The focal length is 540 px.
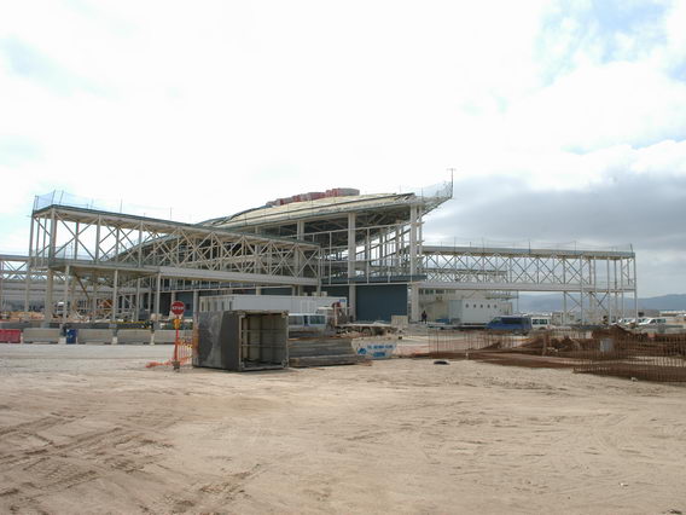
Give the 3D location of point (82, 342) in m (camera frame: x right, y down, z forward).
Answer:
(-16.41, 5.38, 33.98)

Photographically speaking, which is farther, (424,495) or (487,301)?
(487,301)

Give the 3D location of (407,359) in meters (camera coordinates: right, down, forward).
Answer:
(3.19, 5.04, 26.73)

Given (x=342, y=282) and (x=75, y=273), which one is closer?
(x=75, y=273)

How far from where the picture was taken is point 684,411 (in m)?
12.0

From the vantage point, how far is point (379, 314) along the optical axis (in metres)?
56.8

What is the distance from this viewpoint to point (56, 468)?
7.01 m

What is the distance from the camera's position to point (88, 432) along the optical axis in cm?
913

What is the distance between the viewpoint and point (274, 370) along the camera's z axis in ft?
67.9

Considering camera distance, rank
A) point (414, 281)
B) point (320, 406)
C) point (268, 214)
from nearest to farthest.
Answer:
point (320, 406), point (414, 281), point (268, 214)

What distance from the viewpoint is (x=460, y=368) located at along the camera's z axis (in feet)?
72.2

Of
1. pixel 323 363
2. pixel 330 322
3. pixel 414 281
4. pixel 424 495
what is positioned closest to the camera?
pixel 424 495

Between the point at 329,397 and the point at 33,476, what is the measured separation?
8202mm

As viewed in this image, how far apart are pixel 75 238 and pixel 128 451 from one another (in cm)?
4189

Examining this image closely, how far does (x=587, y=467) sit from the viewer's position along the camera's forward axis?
24.7 ft

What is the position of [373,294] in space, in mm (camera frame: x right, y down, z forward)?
(3282, 3940, 57718)

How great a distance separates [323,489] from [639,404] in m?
9.94

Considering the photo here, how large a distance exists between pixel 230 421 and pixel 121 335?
27.1 m

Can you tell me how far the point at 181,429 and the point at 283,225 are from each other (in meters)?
57.2

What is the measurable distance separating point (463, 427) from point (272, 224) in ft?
186

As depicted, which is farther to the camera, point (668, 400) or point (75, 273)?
point (75, 273)

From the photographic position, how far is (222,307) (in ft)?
132

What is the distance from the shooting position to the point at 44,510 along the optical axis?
18.4 feet
